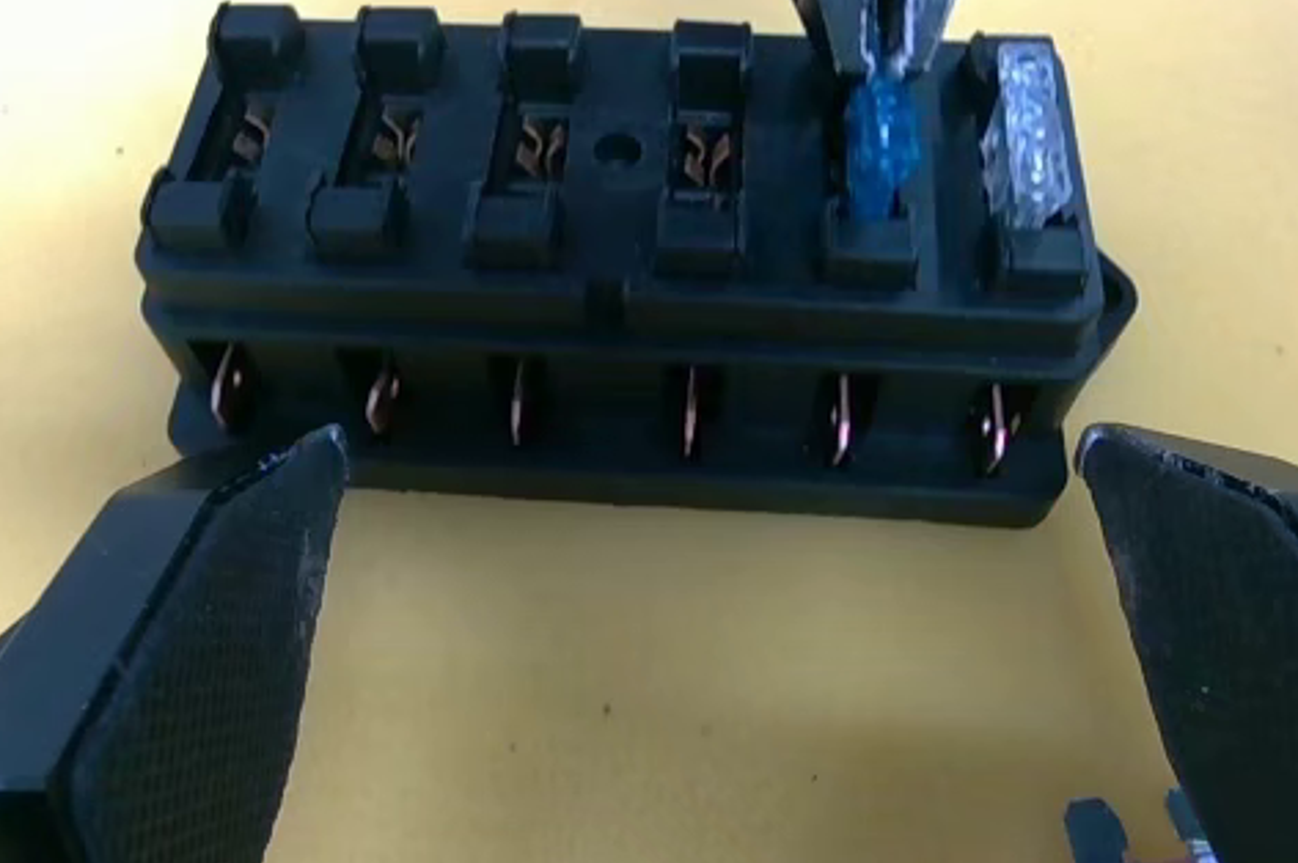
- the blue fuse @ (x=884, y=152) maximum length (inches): 0.5
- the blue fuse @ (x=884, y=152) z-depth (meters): 0.096
